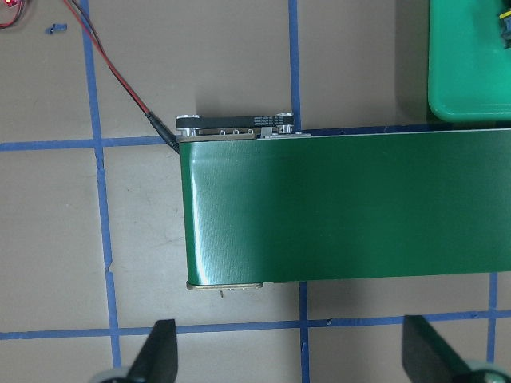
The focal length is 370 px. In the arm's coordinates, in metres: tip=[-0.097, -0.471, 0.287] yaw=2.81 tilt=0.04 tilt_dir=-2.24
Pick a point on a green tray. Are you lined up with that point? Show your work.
Green tray: pixel (469, 57)
Where the gripper would land: (268, 233)
Offset right in the image ≈ 0.238 m
Offset up in the image ≈ 0.189 m
Image right, in the arm's axes = (cos(yaw), sin(yaw)) = (cos(2.81), sin(2.81)) = (-0.946, 0.326)
Image up, in the arm's axes = (-sin(yaw), cos(yaw)) = (-0.326, -0.946)
Move = offset right · image right + offset up · image up = 0.238 · (-0.946, 0.326) + 0.189 · (-0.326, -0.946) = (-0.287, -0.101) m
Target = tip + move = (-0.097, -0.471) + (-0.287, -0.101) = (-0.384, -0.572) m
Distance to move = √((-0.287)² + (-0.101)²) = 0.304 m
Lined up (within 0.02 m)? 0.304 ≥ 0.02, so no
